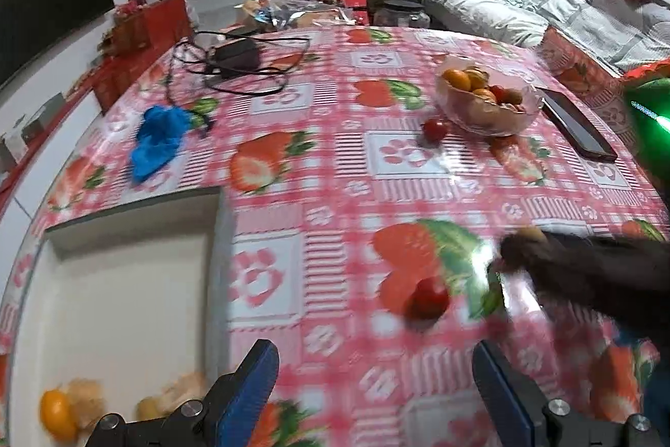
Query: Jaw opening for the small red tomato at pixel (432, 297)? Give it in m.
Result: Approx. 0.023 meters
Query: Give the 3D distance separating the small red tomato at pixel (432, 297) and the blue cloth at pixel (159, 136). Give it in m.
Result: Approx. 0.329 meters
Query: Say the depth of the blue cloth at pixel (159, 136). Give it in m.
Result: Approx. 0.268 meters
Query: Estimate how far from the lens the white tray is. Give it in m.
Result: Approx. 0.177 meters
